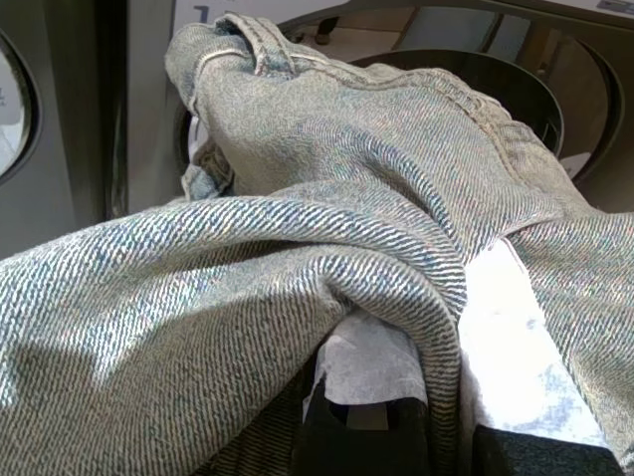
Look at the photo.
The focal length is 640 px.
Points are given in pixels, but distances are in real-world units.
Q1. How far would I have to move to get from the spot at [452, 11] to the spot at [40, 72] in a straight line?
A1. approximately 430 mm

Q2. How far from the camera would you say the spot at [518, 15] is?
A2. approximately 602 mm

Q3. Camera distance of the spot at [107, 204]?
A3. approximately 1008 mm

